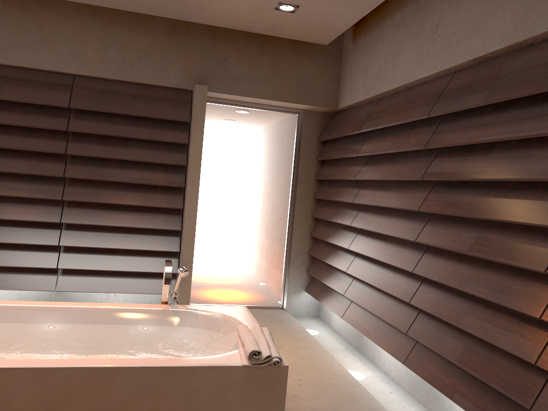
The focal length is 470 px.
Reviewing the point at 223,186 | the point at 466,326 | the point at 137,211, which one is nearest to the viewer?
the point at 466,326

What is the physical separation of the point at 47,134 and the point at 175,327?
228cm

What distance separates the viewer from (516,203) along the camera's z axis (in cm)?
216

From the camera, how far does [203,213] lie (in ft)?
14.9

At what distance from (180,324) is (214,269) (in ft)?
6.72

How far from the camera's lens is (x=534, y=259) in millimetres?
2002

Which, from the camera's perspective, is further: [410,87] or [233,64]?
[233,64]

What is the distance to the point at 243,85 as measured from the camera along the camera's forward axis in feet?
14.0

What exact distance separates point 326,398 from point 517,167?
165 cm

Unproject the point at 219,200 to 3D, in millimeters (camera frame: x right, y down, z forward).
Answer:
(-528, -49, 4567)

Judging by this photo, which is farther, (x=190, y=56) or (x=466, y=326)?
(x=190, y=56)

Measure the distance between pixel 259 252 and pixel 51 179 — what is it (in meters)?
1.98

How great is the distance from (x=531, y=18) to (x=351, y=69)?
212 centimetres

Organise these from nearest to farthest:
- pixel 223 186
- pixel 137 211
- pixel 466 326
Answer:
pixel 466 326 → pixel 137 211 → pixel 223 186

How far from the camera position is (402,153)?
10.9 ft

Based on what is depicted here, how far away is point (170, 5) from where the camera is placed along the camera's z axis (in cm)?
357

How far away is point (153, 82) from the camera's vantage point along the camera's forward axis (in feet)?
13.4

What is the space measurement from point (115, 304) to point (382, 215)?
192cm

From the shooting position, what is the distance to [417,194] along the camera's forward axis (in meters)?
2.98

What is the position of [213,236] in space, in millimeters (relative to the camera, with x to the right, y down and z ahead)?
(-580, 302, 4574)

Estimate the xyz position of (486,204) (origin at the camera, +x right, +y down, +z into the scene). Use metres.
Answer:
(1.05, 0.00, 2.34)

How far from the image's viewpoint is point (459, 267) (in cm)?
253

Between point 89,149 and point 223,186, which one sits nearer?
point 89,149
